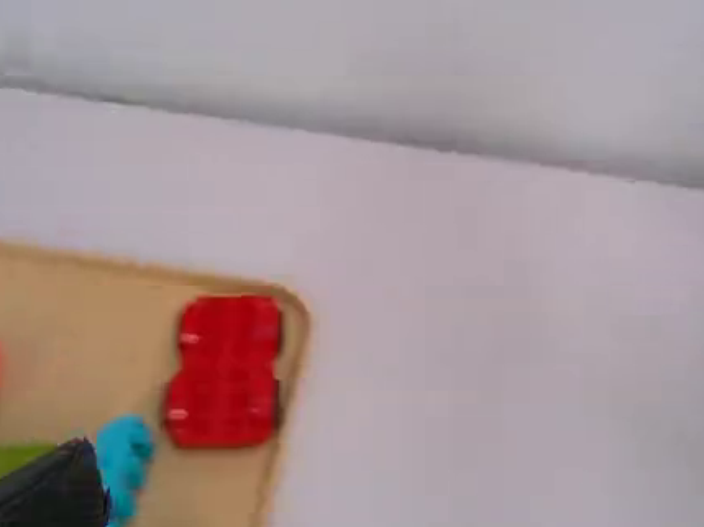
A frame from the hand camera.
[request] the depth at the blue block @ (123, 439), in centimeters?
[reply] roughly 31.5 centimeters
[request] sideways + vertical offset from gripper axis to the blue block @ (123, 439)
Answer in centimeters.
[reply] 14.3 centimeters left; 15.4 centimeters down
